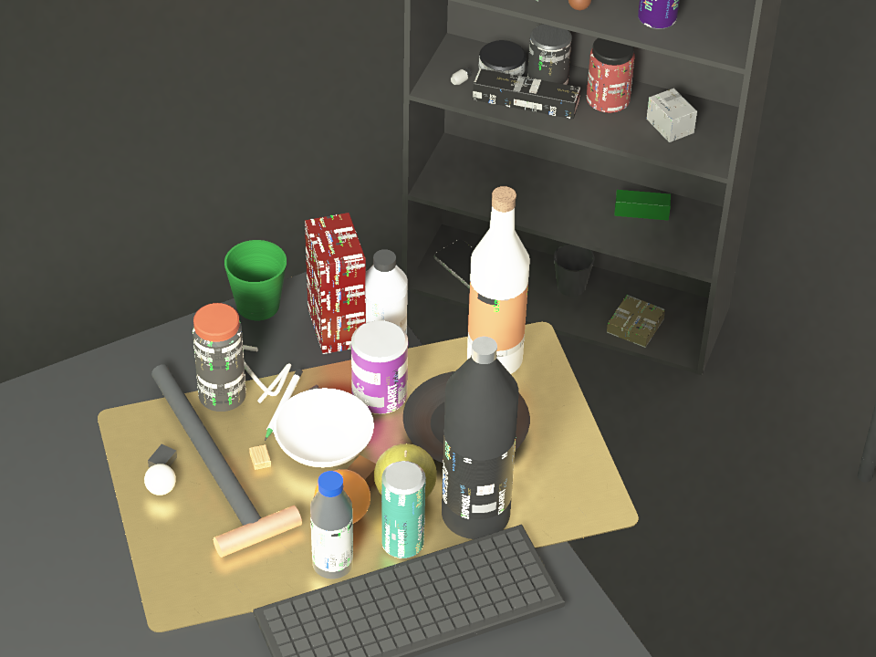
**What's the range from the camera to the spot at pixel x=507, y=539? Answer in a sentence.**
The scene depth at the spot at pixel x=507, y=539 is 2.69 m.

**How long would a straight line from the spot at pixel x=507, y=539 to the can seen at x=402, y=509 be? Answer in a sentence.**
The can seen at x=402, y=509 lies at a distance from the spot at pixel x=507, y=539 of about 0.16 m.

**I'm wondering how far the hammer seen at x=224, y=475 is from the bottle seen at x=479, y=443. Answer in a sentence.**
The real-world distance between the bottle seen at x=479, y=443 and the hammer seen at x=224, y=475 is approximately 0.37 m.

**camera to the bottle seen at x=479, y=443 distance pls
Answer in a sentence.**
The z-distance from the camera to the bottle seen at x=479, y=443 is 2.57 m.

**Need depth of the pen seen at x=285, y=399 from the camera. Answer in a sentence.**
The image puts the pen seen at x=285, y=399 at a depth of 2.85 m.

